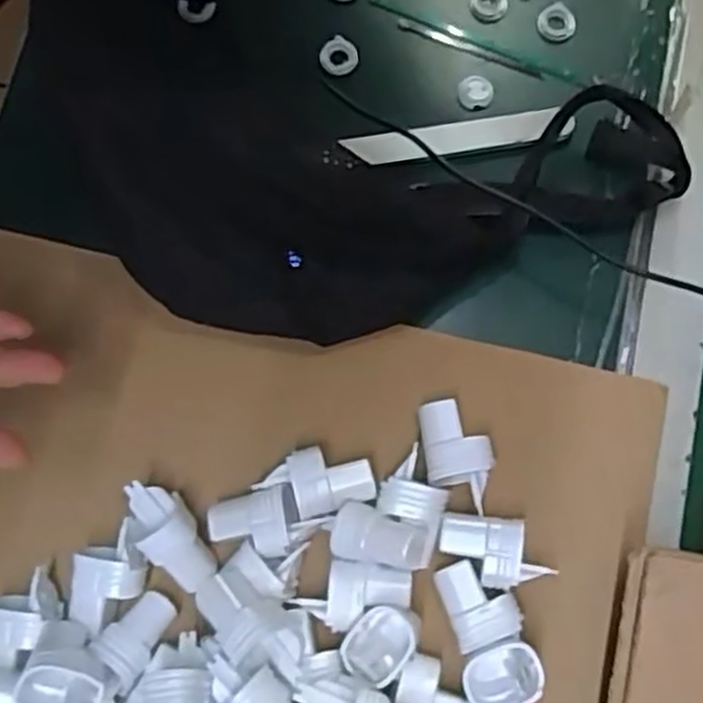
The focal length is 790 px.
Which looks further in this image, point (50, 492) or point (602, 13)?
point (602, 13)

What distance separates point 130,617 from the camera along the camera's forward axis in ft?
1.35

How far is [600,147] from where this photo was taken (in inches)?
18.70

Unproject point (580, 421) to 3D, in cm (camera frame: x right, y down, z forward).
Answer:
(13.0, 4.0, 44.1)

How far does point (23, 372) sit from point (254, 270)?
13.8 cm

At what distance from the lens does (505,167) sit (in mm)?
453

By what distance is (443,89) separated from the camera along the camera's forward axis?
0.49 meters

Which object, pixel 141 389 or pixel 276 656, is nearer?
pixel 276 656

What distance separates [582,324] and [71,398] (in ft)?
0.97

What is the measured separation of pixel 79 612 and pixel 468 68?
383mm

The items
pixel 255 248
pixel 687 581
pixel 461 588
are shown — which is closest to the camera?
pixel 687 581

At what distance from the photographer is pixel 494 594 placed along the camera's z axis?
15.87 inches

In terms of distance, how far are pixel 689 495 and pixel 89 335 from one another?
35.3cm

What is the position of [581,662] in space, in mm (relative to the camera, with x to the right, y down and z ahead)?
(122, 165, 412)

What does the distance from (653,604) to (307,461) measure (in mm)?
184

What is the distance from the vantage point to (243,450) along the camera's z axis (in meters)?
0.44

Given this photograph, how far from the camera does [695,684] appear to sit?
1.156 feet

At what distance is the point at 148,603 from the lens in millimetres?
419

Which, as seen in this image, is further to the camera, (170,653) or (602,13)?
(602,13)

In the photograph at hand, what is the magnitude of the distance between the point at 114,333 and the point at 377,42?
24.3cm

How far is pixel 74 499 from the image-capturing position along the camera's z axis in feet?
1.46

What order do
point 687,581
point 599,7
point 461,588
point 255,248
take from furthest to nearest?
point 599,7 → point 255,248 → point 461,588 → point 687,581

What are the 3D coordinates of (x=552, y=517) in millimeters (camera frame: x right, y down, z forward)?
(112, 92, 430)
